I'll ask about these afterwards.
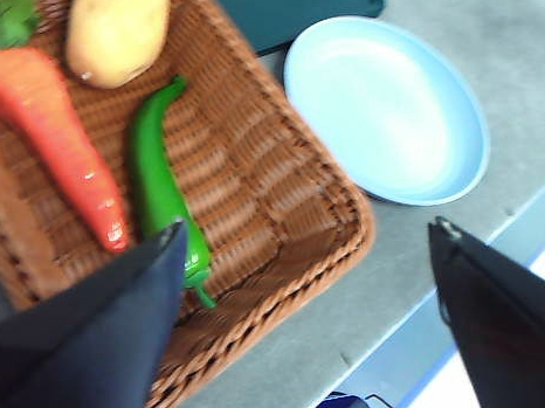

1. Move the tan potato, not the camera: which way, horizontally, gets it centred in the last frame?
Right.
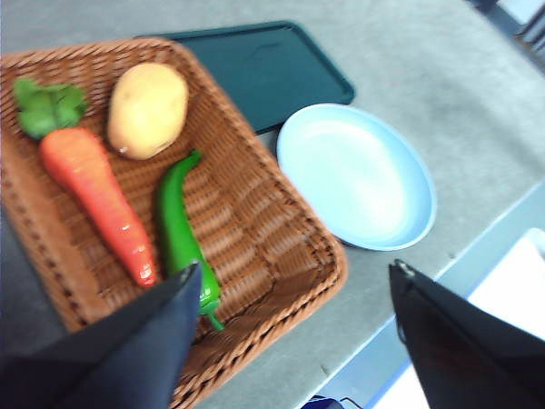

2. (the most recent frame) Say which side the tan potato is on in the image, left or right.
Left.
